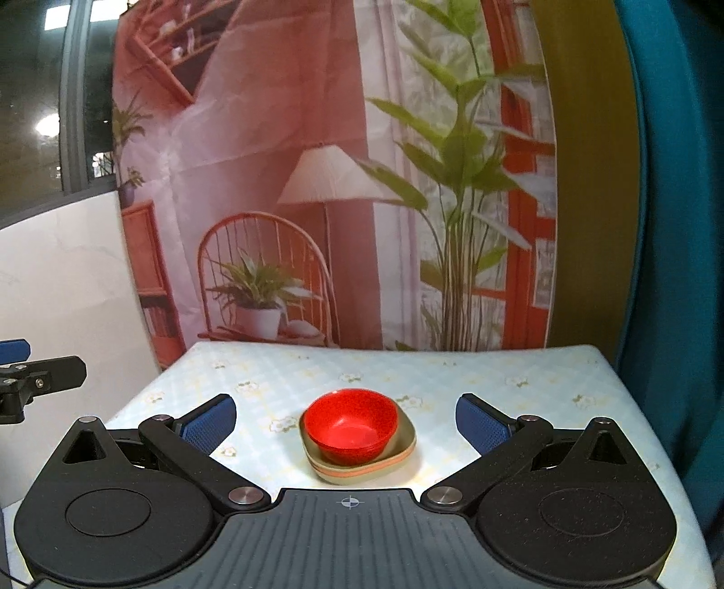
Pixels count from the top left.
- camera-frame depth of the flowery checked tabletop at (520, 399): 0.510 metres
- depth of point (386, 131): 0.625 metres
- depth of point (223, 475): 0.062 metres
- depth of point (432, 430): 0.482 metres
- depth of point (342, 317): 0.834 metres
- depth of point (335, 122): 0.647 metres
